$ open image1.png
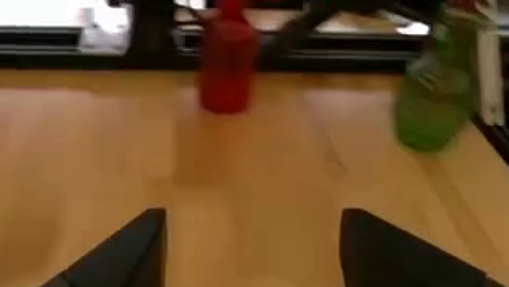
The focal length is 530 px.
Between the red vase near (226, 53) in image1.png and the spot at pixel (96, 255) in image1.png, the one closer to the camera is the spot at pixel (96, 255) in image1.png.
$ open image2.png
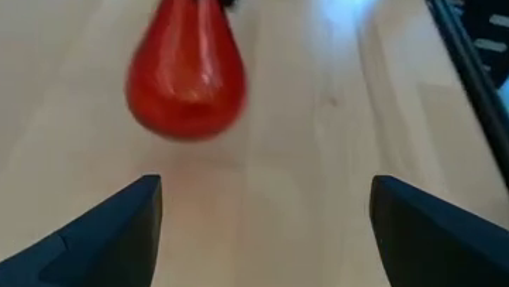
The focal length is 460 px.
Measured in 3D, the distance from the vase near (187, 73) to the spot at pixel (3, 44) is 0.196 m.
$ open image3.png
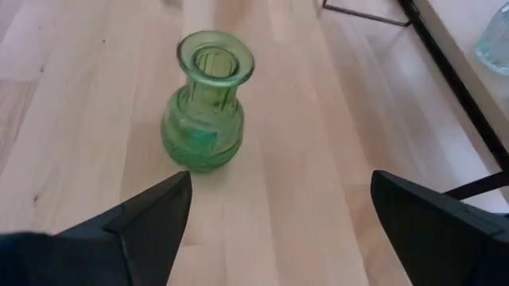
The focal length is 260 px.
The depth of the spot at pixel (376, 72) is 0.433 m.
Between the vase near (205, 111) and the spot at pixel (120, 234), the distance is 0.138 m.
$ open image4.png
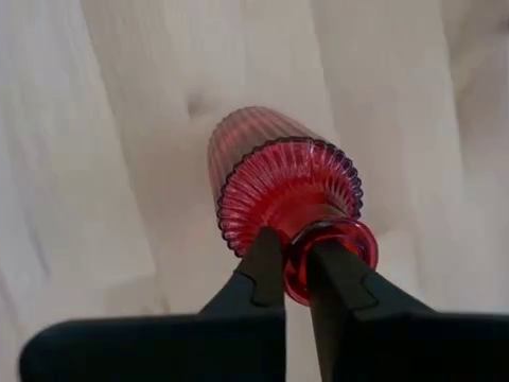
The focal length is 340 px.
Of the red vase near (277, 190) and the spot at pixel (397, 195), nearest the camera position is the red vase near (277, 190).
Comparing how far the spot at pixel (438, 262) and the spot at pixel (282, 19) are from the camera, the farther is the spot at pixel (438, 262).
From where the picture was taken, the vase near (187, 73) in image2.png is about 0.213 m away.
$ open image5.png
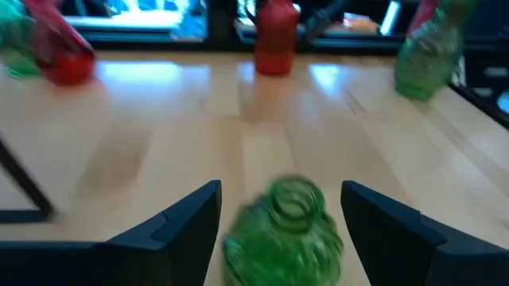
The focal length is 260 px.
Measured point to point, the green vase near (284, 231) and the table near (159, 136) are 0.191 m apart.
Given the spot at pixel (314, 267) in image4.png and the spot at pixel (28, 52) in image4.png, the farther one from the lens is the spot at pixel (28, 52) in image4.png.
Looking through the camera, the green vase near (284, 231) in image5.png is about 0.117 m away.
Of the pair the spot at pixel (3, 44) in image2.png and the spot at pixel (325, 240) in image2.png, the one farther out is the spot at pixel (3, 44) in image2.png.
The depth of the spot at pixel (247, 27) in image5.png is 0.441 m.
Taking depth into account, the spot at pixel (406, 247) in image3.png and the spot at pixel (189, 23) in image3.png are 0.384 m apart.
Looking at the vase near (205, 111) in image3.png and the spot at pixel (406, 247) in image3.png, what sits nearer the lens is the spot at pixel (406, 247) in image3.png.
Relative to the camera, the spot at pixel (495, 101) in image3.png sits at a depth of 0.210 m.
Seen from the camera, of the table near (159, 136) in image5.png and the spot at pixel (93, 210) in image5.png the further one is the table near (159, 136) in image5.png.
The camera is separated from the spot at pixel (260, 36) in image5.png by 0.360 m.
